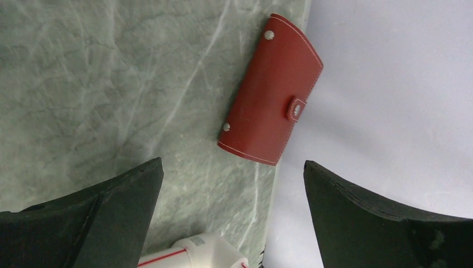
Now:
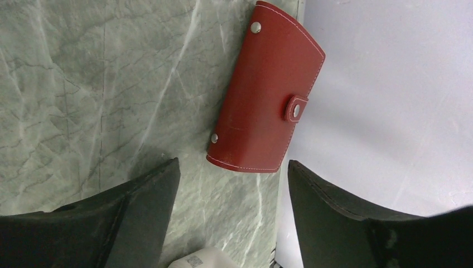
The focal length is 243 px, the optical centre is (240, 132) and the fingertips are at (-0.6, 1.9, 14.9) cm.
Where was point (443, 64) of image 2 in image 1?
[421, 81]
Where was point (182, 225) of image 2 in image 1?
[189, 207]
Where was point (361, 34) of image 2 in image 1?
[353, 50]
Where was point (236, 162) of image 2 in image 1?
[243, 150]
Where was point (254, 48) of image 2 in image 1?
[266, 52]
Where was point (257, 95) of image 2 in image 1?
[265, 92]
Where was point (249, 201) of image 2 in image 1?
[247, 195]
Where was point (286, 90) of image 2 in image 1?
[289, 91]
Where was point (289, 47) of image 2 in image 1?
[295, 54]
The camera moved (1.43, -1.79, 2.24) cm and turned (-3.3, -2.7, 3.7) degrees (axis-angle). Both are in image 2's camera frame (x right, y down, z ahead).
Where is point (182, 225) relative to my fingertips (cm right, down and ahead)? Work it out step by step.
Match in image 1: (189, 207)
Lens distortion: small
With the camera's turn undone = (189, 207) rotated by (3.3, 2.7, -3.7) degrees = (206, 194)
Shift in y = 194 - 225 = -31 px
Pixels from centre = 194 - 132 = 62 px
Depth = (focal length · move down - pixels from centre · move ahead) / shift = (243 · (-1.79) - 62 · 2.24) / (-31) = (-434.97 - 138.88) / (-31) = -573.85 / (-31) = 18.5 cm
Right of the camera = (x - centre x) · depth / focal length = (182 - 240) · 18.5 / 243 = -4.4 cm
Down from the camera = (y - centre y) · depth / focal length = (225 - 132) · 18.5 / 243 = 7.1 cm
Offset = (right, down, depth) - fingertips = (-4.4, 7.1, 18.5) - (-0.6, 1.9, 14.9) = (-3.8, 5.2, 3.6) cm
Between the fingers? no
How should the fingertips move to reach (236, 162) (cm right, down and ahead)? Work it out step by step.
Match in image 1: (243, 150)
Lens distortion: small
With the camera's turn undone = (243, 150) rotated by (3.3, 2.7, -3.7) degrees = (255, 135)
Shift in y = 135 - 162 = -27 px
Pixels from centre = 135 - 132 = 3 px
Depth = (focal length · move down - pixels from centre · move ahead) / shift = (243 · (-1.79) - 3 · 2.24) / (-27) = (-434.97 - 6.72) / (-27) = -441.69 / (-27) = 16.4 cm
Right of the camera = (x - centre x) · depth / focal length = (236 - 240) · 16.4 / 243 = -0.3 cm
Down from the camera = (y - centre y) · depth / focal length = (162 - 132) · 16.4 / 243 = 2.0 cm
Offset = (right, down, depth) - fingertips = (-0.3, 2.0, 16.4) - (-0.6, 1.9, 14.9) = (0.3, 0.1, 1.5) cm
Between the fingers? maybe
